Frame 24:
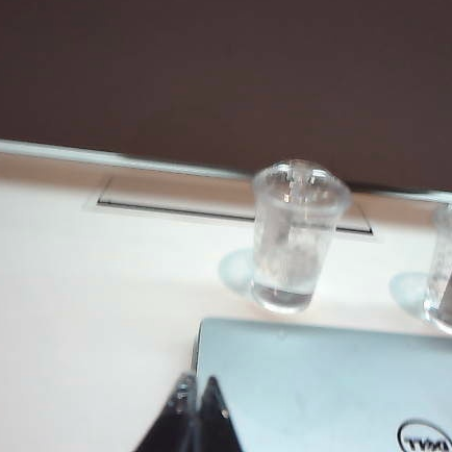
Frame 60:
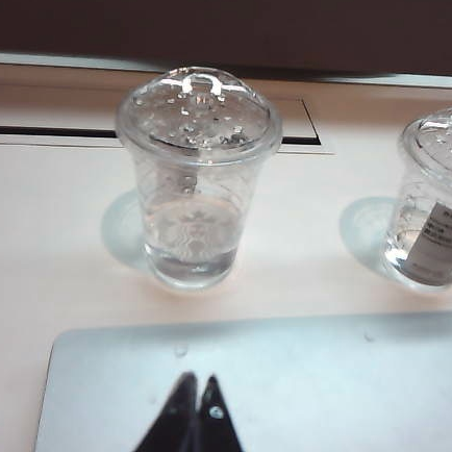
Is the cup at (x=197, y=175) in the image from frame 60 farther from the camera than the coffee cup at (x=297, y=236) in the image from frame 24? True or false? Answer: false
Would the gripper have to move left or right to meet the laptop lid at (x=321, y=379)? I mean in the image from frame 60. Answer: right
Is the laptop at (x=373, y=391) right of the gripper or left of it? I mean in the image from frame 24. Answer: right
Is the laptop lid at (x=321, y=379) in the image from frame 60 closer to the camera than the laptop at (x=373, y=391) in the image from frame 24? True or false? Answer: true
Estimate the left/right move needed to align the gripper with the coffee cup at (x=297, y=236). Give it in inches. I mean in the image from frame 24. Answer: right by 2.1 inches
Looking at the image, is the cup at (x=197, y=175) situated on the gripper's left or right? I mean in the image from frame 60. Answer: left
